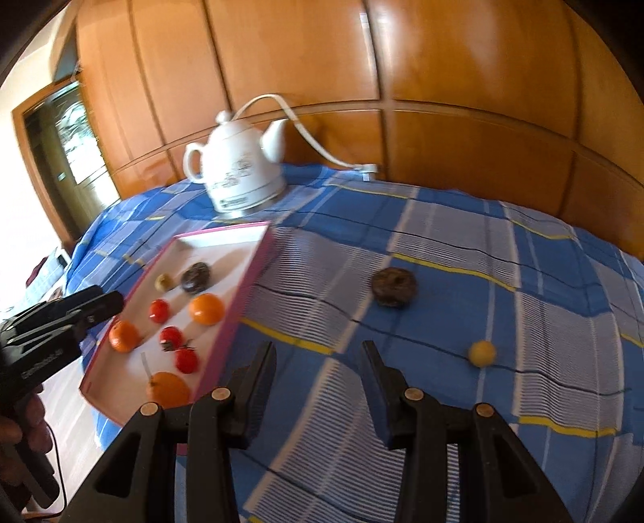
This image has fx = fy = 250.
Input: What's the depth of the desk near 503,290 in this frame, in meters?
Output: Approx. 0.225 m.
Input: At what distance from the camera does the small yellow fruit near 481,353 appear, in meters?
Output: Approx. 0.170 m.
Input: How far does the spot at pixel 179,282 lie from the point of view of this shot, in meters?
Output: Approx. 0.321 m.
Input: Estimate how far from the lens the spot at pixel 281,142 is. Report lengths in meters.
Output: Approx. 0.385 m.
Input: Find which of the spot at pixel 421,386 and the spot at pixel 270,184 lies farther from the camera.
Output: The spot at pixel 270,184.
